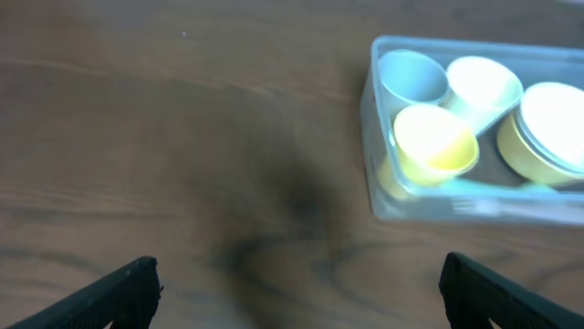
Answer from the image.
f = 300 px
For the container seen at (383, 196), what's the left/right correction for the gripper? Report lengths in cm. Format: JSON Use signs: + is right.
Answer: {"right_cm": 8.5}
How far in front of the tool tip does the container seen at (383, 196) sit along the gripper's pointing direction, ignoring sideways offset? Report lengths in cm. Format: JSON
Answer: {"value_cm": 17.2}
